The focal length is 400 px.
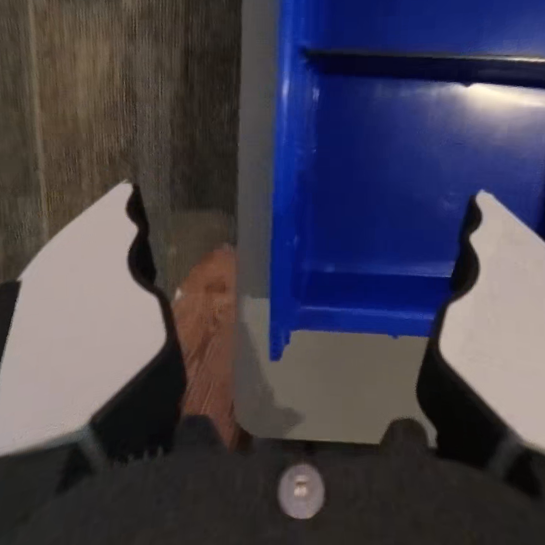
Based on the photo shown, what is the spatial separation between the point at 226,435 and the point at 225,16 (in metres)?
0.85

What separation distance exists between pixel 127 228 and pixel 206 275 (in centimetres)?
77.1

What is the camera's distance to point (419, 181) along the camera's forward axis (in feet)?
0.81

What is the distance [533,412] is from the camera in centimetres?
6.3

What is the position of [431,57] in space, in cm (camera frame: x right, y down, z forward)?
(7.3, -9.8, 16.5)

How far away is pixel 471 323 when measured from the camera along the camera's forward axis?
7.6 centimetres

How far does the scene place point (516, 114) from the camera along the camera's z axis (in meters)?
0.23

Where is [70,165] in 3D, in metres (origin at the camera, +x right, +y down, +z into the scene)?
(-0.502, -0.283, 1.041)

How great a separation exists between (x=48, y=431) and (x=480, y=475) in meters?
0.06

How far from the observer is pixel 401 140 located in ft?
0.79

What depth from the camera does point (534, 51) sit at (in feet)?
0.69

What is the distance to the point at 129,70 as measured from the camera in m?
0.93

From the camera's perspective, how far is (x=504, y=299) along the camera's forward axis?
80mm

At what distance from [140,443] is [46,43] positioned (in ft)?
3.78

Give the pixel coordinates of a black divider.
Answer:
(528, 66)
